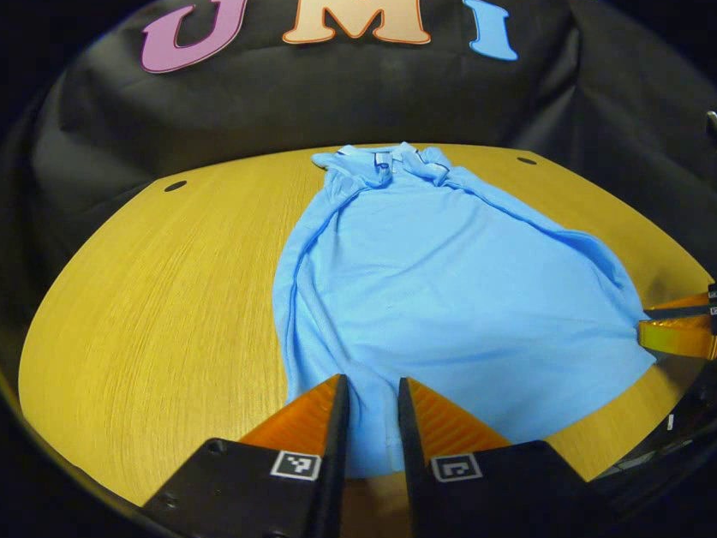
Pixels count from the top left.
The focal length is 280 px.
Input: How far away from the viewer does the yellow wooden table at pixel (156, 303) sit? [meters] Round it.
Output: 0.21 m.
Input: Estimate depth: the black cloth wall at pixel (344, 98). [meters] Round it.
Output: 0.52 m.
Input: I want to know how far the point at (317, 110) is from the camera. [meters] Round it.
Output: 0.53 m.
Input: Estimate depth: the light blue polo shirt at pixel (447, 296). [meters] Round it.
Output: 0.20 m.
